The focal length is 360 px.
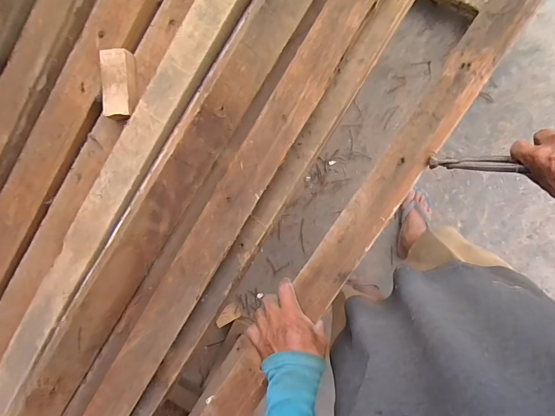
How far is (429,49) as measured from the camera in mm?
1203

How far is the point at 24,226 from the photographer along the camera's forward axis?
56.8 centimetres

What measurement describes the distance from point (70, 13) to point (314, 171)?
85.8 centimetres

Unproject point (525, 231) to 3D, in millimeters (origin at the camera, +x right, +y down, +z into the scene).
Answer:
(860, 81, 1182)

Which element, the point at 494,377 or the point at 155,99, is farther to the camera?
the point at 155,99

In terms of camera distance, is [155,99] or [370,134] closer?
[155,99]

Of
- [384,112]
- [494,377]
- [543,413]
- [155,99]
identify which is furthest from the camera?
[384,112]

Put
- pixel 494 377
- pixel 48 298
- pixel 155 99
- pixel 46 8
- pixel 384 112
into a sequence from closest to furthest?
pixel 494 377 → pixel 155 99 → pixel 48 298 → pixel 46 8 → pixel 384 112

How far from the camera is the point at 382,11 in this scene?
49.8 cm

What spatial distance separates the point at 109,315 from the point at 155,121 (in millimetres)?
285

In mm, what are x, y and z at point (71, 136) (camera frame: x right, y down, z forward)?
(-295, -104, 539)

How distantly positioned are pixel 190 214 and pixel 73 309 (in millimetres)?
196

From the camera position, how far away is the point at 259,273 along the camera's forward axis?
4.334 ft

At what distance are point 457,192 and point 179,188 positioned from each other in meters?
1.062

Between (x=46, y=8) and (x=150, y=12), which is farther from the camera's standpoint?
(x=46, y=8)

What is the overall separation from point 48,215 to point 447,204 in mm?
1166

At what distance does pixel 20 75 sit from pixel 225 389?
61.3 cm

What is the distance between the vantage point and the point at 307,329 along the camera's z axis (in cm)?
48.9

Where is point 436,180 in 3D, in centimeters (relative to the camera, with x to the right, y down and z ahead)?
(57.0, -9.7, 123.6)

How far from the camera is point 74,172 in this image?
1.795 ft

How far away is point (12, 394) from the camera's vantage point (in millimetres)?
573

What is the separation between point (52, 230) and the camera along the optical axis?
56.0cm

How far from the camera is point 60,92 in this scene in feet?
1.763
